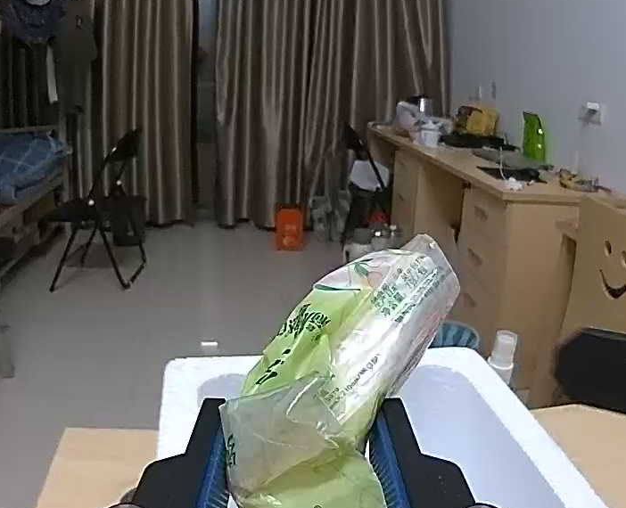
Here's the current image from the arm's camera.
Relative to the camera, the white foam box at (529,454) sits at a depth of 22 centimetres.
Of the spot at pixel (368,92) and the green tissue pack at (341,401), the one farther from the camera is the spot at pixel (368,92).
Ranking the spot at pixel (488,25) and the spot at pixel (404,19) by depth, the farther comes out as the spot at pixel (404,19).
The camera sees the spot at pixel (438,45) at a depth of 342 centimetres.
